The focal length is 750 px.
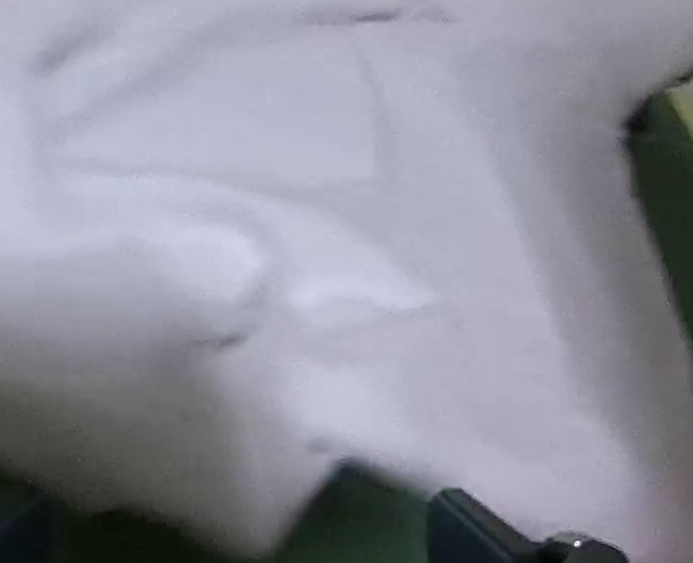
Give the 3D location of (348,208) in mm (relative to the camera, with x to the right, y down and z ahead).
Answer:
(1, -30, 309)

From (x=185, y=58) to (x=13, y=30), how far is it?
7.4 cm

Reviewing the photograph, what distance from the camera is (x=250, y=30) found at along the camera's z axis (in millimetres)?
333

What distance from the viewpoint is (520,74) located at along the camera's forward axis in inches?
17.77

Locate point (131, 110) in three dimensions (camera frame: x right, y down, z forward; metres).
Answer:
(-0.080, -0.066, 0.272)

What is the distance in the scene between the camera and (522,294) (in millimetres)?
341

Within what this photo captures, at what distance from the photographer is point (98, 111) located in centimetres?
26.3

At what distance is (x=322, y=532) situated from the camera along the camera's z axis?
0.765ft

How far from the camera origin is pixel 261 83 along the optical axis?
322mm

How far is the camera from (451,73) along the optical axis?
0.422 m

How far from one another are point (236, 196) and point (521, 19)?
29.6 centimetres

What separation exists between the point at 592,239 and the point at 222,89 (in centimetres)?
21.5

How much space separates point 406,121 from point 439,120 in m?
0.026

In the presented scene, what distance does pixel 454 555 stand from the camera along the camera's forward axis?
0.439ft

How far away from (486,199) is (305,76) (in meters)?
0.106

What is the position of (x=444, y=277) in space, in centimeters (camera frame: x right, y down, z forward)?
(4.2, -0.2, 31.9)

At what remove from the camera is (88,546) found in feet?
0.616
